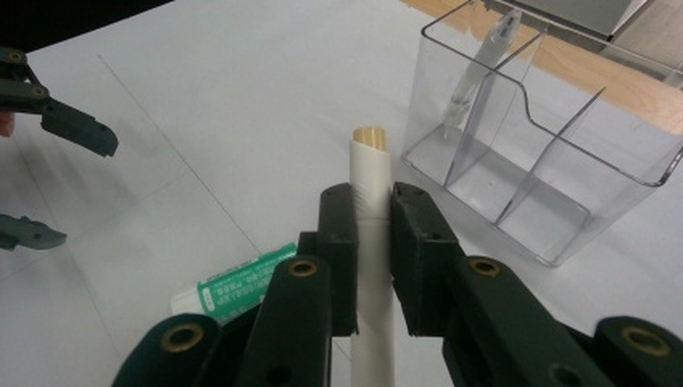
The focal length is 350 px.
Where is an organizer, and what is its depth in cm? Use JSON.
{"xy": [561, 149], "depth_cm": 15.9}
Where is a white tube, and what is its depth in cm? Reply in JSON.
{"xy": [371, 162], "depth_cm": 9.6}
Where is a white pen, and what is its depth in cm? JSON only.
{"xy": [496, 44], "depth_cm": 15.3}
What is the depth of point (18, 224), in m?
0.173
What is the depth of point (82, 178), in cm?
25.9
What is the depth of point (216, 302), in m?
0.180
